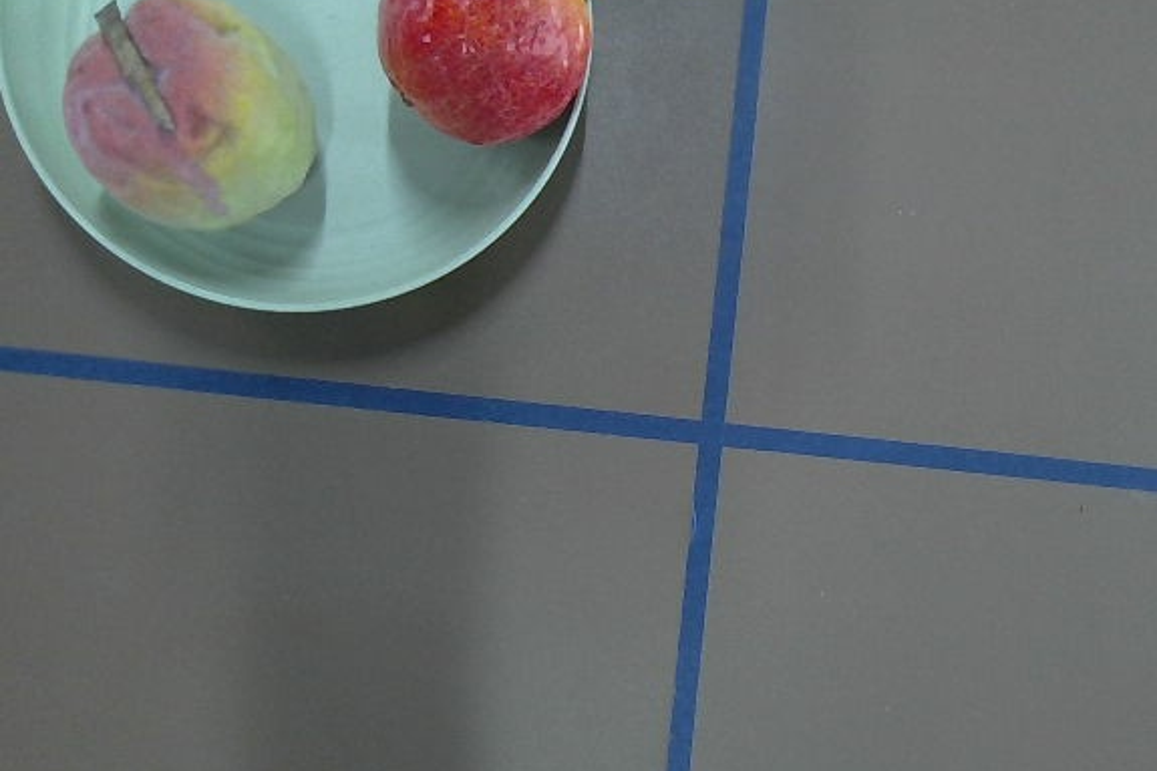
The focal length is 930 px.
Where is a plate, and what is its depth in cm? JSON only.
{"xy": [399, 204], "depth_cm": 38.5}
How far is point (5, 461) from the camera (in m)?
0.373
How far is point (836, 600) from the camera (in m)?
0.404
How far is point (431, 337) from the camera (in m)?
0.391
